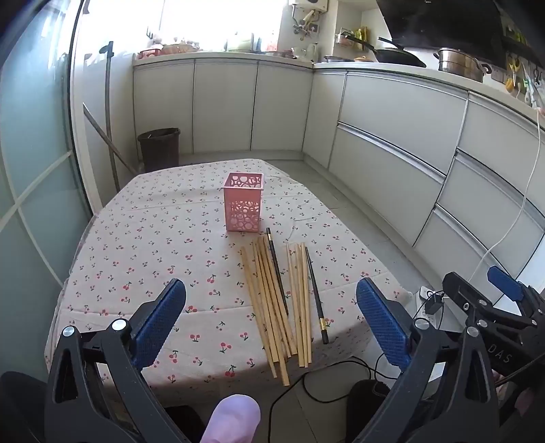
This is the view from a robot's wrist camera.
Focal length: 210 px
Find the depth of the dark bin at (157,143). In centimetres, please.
about 93.8cm
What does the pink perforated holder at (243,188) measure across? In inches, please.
about 2.7in
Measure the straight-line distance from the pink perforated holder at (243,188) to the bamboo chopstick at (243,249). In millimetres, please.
about 113mm
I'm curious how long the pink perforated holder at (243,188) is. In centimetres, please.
about 12.2cm
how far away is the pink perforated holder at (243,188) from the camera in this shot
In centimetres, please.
about 36.8cm
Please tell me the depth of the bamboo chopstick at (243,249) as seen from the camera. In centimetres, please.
about 38.6cm
